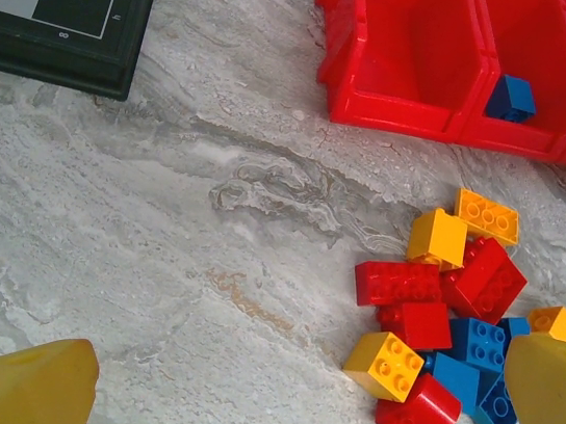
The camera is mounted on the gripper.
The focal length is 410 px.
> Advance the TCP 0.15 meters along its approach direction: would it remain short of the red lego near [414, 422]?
No
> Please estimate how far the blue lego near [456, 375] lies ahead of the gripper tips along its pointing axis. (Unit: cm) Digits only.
13.8
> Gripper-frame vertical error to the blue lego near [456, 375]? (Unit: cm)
down by 15.7
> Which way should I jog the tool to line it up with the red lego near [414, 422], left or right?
right
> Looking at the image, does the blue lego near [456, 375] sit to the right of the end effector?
Yes
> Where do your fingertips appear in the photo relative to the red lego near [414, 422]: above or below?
Above
